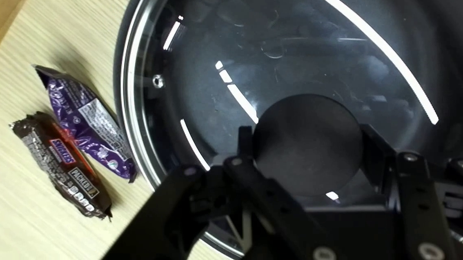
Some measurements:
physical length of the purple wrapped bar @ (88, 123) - 5.1 inches
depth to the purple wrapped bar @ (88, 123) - 11.4 inches
